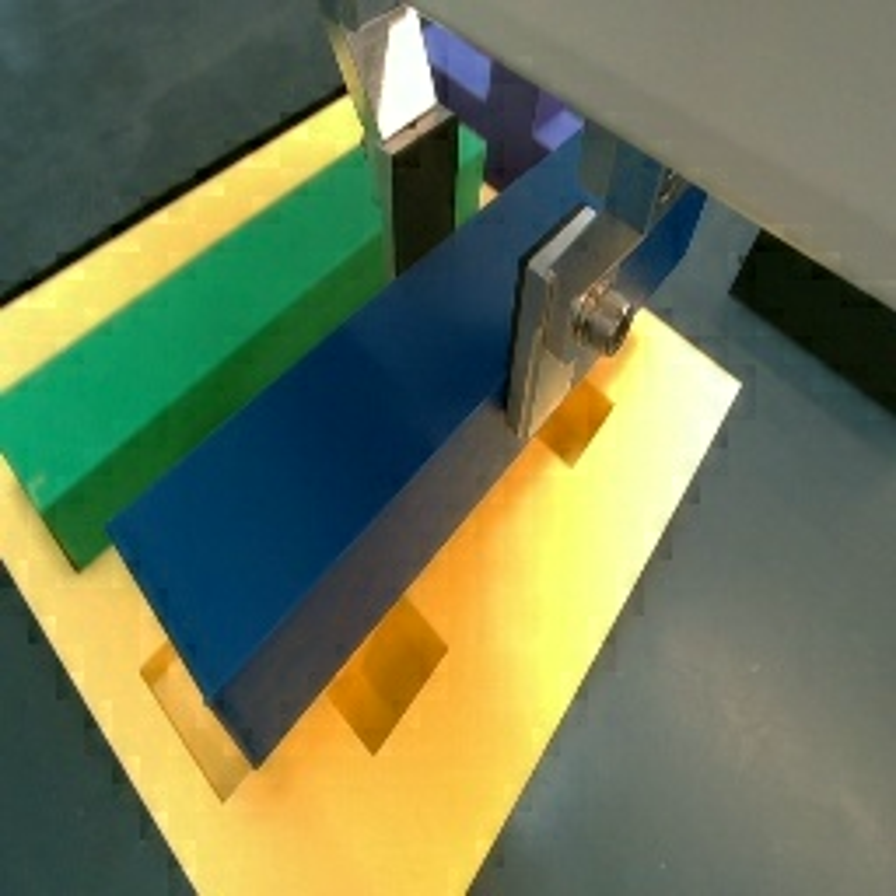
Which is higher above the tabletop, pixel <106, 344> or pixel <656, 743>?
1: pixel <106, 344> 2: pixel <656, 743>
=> 1
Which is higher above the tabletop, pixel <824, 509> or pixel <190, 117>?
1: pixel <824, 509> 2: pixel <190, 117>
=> 2
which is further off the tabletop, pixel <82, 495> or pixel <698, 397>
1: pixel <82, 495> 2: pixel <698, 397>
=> 1
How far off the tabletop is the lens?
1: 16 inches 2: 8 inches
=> 2
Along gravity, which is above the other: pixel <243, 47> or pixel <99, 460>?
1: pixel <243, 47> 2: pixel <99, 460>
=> 2
